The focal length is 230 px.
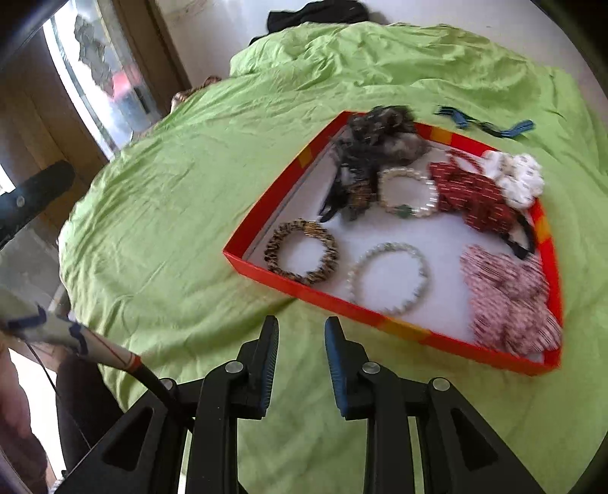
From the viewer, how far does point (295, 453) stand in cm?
10.5

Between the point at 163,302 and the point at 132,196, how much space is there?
25.4 centimetres

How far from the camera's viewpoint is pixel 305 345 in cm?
14.3

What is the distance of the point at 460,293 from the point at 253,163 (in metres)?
0.272

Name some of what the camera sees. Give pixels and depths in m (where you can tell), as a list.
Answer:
- green sheet (190, 212): 0.245 m
- leopard-print bracelet (302, 256)
- green bead (403, 211): 0.177 m
- pearl bracelet (387, 277)
- red tray (265, 205): 0.198 m

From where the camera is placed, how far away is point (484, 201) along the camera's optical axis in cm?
13.8

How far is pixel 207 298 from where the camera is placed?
0.572 feet

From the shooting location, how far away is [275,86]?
44.2 centimetres

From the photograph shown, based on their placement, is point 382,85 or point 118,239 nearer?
point 118,239

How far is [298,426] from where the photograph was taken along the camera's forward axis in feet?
0.375

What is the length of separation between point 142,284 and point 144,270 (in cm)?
1.8

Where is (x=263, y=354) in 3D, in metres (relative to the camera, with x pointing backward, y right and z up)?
(-0.087, -0.014, -0.037)

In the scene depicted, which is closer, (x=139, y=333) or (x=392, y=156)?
(x=139, y=333)

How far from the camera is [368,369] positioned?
0.075 meters

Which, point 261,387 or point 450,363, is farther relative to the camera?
point 450,363

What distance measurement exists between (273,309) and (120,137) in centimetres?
118.7

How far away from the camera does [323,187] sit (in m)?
0.220

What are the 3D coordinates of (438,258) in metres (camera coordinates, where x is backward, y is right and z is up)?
(-0.154, 0.104, 0.003)
